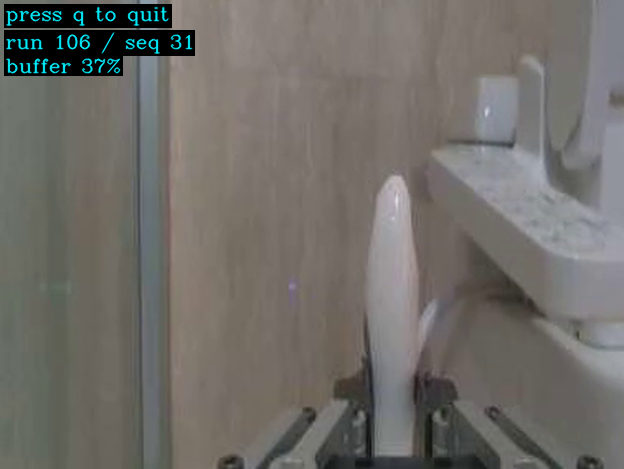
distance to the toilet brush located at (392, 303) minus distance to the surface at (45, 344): -27.7 centimeters
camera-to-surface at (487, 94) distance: 58.5 centimeters
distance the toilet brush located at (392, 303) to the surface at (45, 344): 38.3 centimeters
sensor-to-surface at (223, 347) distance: 68.9 centimeters
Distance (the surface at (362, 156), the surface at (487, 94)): 17.7 centimeters
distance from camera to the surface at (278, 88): 69.8 centimeters
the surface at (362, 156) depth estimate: 69.5 centimeters
